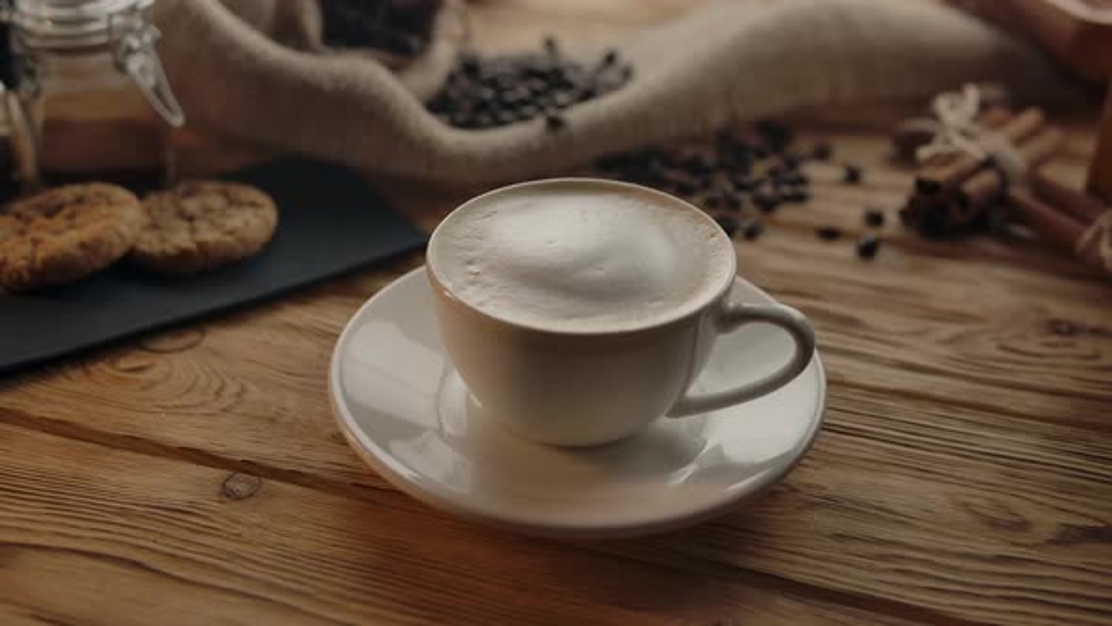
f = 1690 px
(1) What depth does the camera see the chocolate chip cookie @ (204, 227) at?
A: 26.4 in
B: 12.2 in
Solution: A
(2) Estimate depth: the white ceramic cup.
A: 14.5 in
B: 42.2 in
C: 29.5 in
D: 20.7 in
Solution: D
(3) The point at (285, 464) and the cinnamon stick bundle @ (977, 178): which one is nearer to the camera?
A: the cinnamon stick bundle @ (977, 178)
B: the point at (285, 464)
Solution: B
